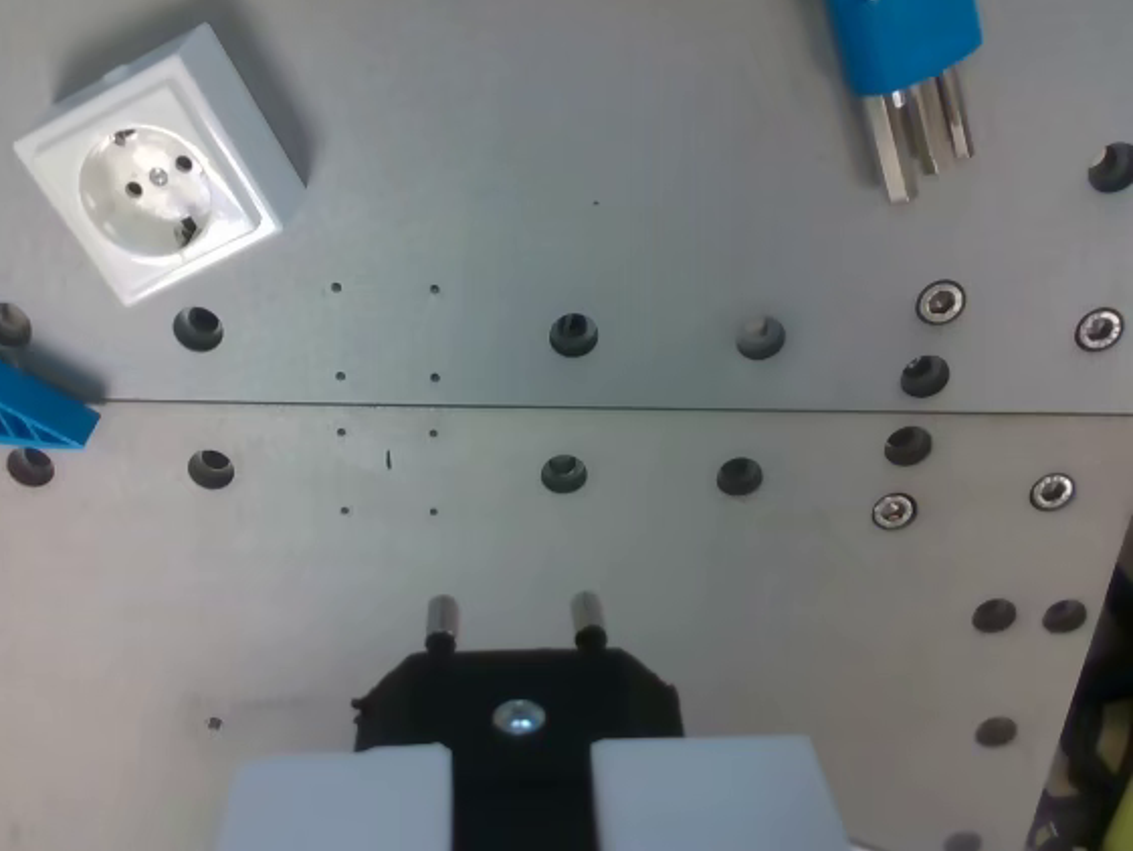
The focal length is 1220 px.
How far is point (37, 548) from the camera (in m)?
0.502
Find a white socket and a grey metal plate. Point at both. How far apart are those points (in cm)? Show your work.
White socket: pixel (160, 164), depth ~ 38.9 cm
Grey metal plate: pixel (614, 134), depth ~ 42.1 cm
Difference across the image ~ 14.8 cm
Depth difference = 42.1 - 38.9 = 3.2 cm
Total distance = sqrt(difference across the image**2 + depth difference**2) = sqrt(14.8**2 + 3.2**2) = 15.1 cm
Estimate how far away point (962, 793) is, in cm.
57.5
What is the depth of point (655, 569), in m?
0.510
